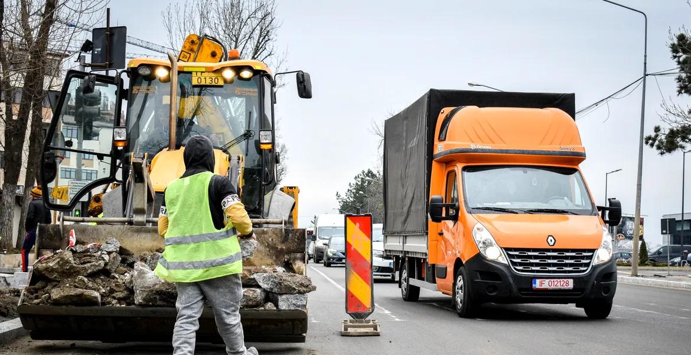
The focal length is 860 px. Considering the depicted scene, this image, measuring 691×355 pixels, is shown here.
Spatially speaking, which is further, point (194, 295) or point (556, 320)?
point (556, 320)

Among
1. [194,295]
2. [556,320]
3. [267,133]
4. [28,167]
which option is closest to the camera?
[194,295]

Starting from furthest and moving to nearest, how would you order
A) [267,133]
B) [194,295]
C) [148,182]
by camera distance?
[267,133]
[148,182]
[194,295]

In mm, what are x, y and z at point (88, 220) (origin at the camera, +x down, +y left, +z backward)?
(420, 2489, -8297)

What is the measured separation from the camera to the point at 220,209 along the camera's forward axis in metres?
6.54

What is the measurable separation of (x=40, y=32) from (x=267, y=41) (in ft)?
76.1

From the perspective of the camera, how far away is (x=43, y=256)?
803cm

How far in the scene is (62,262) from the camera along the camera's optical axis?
25.7ft

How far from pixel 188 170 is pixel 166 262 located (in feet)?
2.37

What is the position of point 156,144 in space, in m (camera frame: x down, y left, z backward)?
(-0.39, 2.23, -10.12)

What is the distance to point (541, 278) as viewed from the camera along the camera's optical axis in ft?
38.3

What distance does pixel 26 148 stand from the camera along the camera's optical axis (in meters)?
36.2

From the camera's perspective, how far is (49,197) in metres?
10.2

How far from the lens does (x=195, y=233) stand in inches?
256

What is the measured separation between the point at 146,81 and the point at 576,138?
21.4ft

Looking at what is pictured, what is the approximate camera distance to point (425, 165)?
1396cm

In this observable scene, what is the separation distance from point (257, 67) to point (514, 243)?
4186 millimetres

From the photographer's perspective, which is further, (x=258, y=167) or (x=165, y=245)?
(x=258, y=167)

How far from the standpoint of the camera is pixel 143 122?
33.6 feet

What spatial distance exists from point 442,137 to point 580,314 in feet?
11.8

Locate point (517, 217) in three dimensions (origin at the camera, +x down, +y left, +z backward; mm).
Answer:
(561, -2422, -12062)

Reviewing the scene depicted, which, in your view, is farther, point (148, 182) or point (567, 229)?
point (567, 229)

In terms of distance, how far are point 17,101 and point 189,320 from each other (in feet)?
86.9
